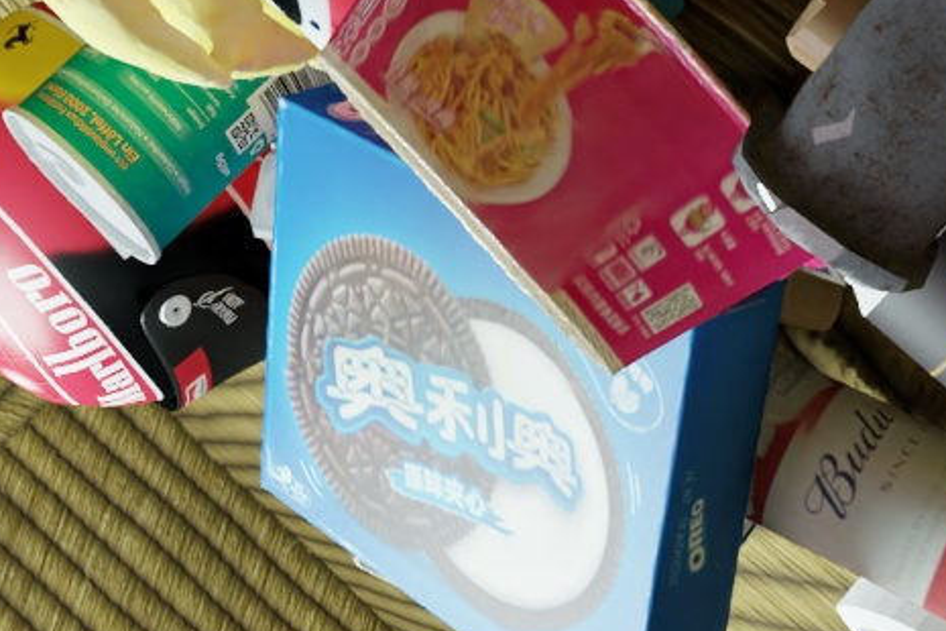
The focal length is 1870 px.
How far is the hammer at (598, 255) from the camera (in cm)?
82.5
